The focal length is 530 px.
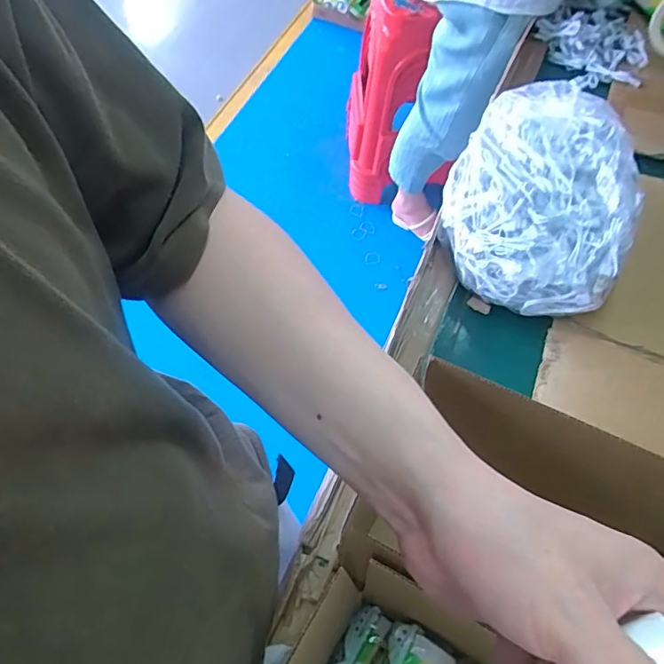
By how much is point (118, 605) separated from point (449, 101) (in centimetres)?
122.9

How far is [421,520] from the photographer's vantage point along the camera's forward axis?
0.21m

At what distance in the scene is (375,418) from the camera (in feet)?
0.76

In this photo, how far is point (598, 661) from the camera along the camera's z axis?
0.16m

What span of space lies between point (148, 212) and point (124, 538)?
0.14 metres

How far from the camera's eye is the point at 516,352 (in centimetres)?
66.5

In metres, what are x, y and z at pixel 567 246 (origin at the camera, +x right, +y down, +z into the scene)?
(0.280, -0.102, 0.630)

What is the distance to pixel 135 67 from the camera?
0.796 ft

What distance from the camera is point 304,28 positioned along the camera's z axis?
2143mm

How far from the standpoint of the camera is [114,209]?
242mm

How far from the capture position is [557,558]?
0.601 feet

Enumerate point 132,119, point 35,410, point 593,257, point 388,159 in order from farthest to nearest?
point 388,159, point 593,257, point 132,119, point 35,410

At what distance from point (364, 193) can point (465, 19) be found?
0.72m

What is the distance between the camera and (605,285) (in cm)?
61.1

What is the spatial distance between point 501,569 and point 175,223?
20.8 centimetres

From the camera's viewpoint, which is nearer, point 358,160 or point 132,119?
point 132,119

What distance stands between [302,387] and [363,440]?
0.131 ft

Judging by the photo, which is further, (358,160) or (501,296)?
(358,160)

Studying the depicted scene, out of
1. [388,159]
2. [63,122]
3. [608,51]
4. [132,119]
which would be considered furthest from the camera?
[388,159]

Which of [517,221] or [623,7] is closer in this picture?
[517,221]

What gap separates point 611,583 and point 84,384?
0.20 metres

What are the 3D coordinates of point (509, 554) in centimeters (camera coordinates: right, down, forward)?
(6.2, 7.8, 18.5)

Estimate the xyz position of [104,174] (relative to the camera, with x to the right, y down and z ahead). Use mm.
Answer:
(-97, -67, 226)
